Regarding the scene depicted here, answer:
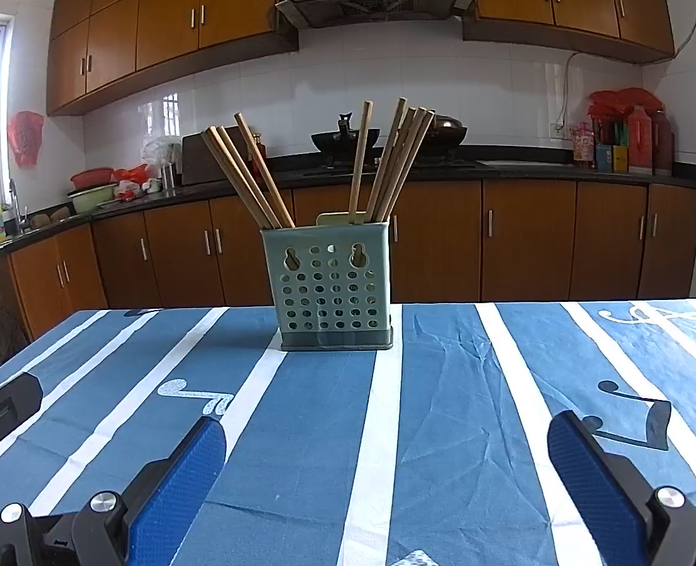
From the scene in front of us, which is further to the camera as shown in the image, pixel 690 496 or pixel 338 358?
pixel 338 358

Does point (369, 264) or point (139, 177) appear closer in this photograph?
point (369, 264)

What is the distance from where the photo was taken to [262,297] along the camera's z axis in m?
1.71

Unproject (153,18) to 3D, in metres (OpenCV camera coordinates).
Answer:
(-1.071, -1.407, 1.516)

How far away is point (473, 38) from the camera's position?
65.96 inches

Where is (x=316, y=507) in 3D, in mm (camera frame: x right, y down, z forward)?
(-24, 148, 227)

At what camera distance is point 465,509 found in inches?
8.28

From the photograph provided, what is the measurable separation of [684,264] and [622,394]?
5.712 feet

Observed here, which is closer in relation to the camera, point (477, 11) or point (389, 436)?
point (389, 436)

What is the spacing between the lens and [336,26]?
5.868 feet

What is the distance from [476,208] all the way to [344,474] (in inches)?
54.26

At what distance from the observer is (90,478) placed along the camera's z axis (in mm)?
244

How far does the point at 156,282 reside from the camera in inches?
69.15

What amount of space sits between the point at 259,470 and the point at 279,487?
0.02 metres

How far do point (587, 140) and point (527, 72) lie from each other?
0.49 meters

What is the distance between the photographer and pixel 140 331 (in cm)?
52.4

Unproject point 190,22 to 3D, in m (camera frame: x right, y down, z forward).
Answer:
(-0.823, -1.305, 1.514)

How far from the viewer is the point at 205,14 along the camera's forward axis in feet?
4.90

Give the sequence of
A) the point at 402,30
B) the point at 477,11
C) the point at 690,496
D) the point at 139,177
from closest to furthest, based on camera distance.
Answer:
the point at 690,496
the point at 477,11
the point at 402,30
the point at 139,177

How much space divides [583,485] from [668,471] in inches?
8.97

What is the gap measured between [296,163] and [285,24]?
0.77m

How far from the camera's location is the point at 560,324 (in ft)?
1.45

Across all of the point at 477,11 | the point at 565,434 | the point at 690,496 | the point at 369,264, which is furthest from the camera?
the point at 477,11
